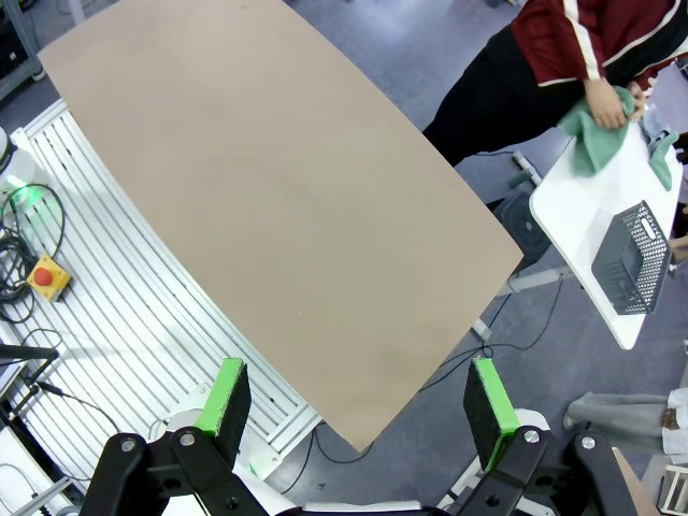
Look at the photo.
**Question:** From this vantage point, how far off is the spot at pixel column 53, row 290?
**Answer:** 0.65 metres, roughly.

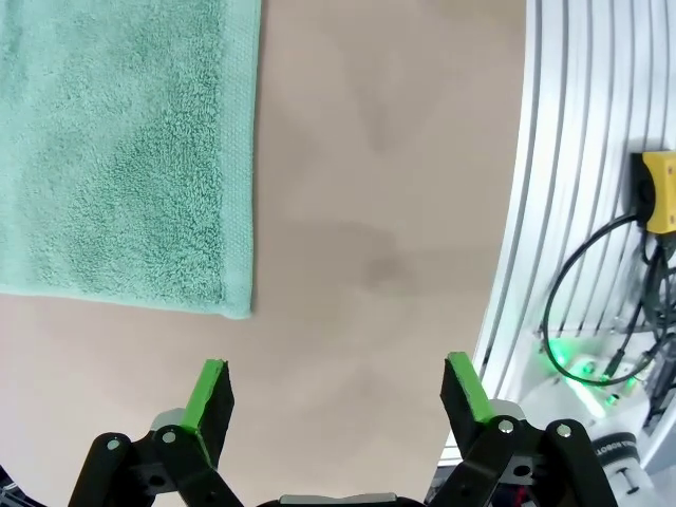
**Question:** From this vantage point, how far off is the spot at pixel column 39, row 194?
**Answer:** 0.19 metres, roughly.

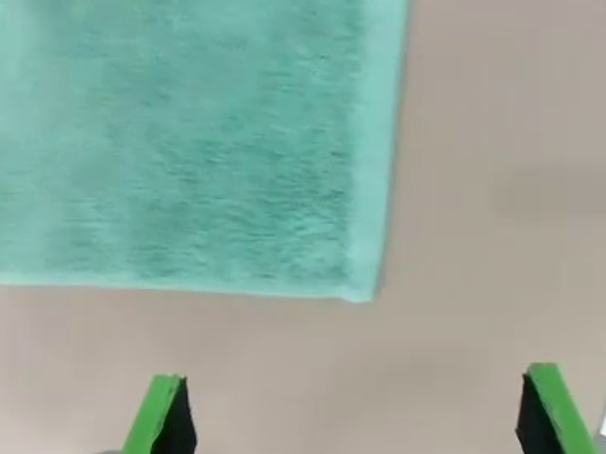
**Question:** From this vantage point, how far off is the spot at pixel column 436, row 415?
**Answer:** 0.32 metres, roughly.

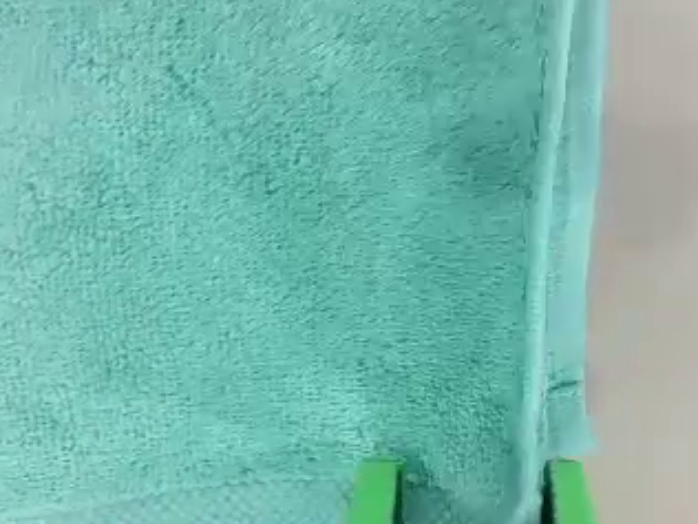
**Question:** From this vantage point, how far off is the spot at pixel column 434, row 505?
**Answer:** 0.17 metres, roughly.

